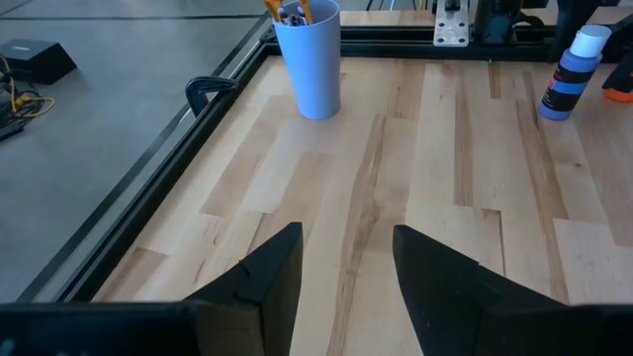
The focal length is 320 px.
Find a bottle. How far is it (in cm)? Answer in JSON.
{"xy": [581, 58], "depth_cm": 32.7}
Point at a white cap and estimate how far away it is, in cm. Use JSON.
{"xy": [591, 36], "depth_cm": 31.4}
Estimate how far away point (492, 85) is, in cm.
43.5
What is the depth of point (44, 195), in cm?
166.7
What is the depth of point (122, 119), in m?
2.042
